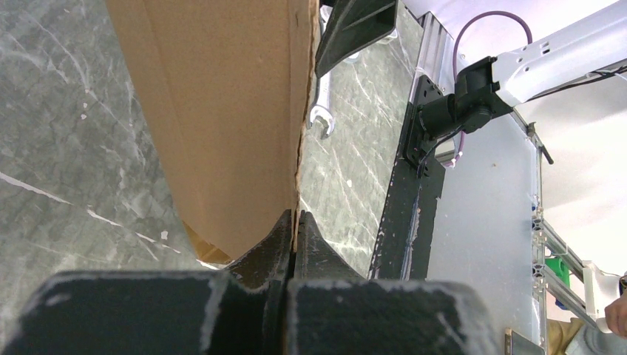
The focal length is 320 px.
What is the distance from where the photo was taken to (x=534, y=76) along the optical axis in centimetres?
41.3

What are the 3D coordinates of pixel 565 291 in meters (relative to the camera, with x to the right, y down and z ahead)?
(0.622, 0.276, 0.777)

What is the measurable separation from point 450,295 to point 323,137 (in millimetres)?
401

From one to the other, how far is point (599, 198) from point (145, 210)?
150.4 cm

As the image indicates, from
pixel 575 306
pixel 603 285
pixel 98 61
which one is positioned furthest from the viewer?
pixel 603 285

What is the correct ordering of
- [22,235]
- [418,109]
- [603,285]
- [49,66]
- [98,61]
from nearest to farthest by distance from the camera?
[22,235] → [49,66] → [98,61] → [418,109] → [603,285]

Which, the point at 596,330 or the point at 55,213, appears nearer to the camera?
the point at 55,213

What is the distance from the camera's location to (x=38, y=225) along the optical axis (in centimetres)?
23.8

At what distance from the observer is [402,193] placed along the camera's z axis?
1.653 ft

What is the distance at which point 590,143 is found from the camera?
3.300 ft

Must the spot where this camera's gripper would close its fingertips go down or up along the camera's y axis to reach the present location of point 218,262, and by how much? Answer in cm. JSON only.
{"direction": "down", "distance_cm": 6.3}

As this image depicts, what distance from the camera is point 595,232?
52.29 inches

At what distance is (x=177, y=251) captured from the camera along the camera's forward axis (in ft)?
0.959

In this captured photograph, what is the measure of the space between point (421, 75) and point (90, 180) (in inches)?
22.30

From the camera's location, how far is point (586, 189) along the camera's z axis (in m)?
1.161

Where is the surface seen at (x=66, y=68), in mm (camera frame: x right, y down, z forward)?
(-210, -95, 270)

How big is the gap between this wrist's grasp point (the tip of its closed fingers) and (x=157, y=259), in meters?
0.193

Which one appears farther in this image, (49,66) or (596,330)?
(596,330)

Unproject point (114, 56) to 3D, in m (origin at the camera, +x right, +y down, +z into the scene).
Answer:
(-0.184, -0.114, 0.294)

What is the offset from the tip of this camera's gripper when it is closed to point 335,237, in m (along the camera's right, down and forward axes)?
(0.035, 0.056, 0.256)

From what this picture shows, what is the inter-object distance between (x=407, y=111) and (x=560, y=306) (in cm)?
75.5

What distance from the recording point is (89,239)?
0.254 meters

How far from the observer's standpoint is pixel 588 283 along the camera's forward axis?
2.928 feet

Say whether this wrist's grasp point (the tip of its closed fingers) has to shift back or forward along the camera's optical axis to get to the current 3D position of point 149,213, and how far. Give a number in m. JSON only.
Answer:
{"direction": "forward", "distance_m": 0.136}

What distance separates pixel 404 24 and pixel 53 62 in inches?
22.48

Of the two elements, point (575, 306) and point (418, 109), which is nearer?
point (418, 109)

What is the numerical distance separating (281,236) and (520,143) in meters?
0.954
